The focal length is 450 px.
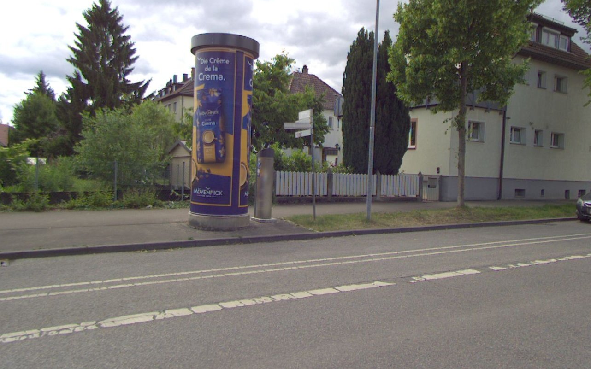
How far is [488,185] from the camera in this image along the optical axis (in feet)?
70.9

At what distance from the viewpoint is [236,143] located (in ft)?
33.5

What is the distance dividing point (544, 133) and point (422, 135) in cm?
774

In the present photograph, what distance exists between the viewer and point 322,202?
49.4ft

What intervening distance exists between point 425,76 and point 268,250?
8.72 metres

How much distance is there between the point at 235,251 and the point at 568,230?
9.35 metres

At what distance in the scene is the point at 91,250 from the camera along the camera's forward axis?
7.72 meters

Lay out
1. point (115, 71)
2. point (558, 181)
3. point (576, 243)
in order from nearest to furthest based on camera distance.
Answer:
point (576, 243) < point (558, 181) < point (115, 71)

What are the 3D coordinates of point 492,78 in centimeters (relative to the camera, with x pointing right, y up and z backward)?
(664, 344, -1547)

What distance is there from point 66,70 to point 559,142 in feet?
154

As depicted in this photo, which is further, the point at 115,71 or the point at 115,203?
the point at 115,71

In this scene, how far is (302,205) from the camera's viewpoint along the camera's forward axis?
14035 millimetres

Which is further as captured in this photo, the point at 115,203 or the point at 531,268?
the point at 115,203

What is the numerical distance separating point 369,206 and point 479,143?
910cm

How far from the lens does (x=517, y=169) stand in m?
22.8

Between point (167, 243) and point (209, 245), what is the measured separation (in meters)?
0.85

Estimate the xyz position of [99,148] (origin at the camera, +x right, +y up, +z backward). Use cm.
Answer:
(-1096, 194, -2510)

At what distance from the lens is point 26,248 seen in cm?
745

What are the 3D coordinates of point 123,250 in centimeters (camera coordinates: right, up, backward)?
(-294, -109, -771)

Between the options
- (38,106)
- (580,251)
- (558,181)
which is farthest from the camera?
(38,106)

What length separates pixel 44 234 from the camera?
8.11 m

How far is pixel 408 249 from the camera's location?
341 inches

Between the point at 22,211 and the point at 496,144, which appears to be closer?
the point at 22,211
